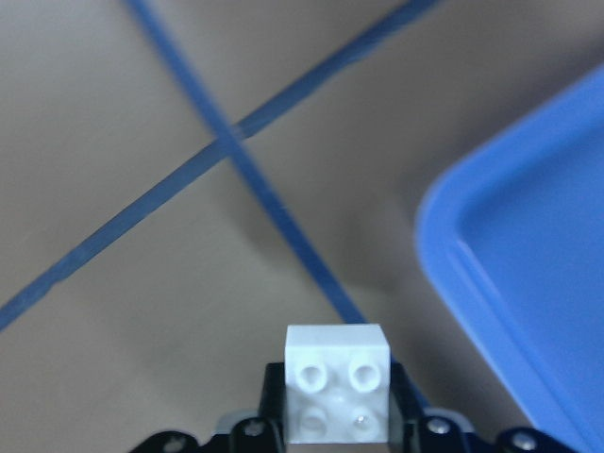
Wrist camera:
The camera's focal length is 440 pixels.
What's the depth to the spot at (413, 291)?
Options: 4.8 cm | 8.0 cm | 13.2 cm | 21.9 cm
21.9 cm

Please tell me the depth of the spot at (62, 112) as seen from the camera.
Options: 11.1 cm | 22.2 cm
22.2 cm

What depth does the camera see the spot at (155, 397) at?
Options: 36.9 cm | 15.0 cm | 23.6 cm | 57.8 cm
23.6 cm

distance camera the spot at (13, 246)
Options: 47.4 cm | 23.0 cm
23.0 cm

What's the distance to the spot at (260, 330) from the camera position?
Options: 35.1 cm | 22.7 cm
22.7 cm

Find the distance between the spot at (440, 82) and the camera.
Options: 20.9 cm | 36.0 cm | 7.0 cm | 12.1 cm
20.9 cm

